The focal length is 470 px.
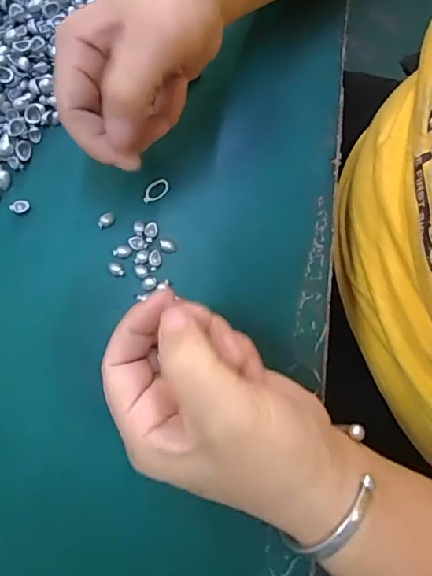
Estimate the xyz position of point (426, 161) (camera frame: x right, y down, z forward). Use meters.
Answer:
(0.105, -0.066, 0.237)

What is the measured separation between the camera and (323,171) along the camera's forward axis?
28.8cm

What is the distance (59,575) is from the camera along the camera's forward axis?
26.5 centimetres

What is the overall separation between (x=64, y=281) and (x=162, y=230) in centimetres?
6.5

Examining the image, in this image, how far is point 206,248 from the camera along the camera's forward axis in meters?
0.28

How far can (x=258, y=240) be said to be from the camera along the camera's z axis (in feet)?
0.93

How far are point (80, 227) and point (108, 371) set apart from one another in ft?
0.34

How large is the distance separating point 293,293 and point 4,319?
6.64 inches

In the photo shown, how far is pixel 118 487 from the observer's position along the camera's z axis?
0.27 m

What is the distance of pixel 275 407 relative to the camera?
19.4 centimetres

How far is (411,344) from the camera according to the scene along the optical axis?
0.971 ft

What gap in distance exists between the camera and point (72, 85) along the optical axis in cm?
20.1

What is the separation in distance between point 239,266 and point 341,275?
9.8 cm

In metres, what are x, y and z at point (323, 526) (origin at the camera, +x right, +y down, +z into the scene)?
(0.039, 0.085, 0.205)

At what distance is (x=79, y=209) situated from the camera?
0.918 ft

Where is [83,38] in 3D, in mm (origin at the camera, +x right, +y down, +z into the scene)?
(-61, -115, 194)
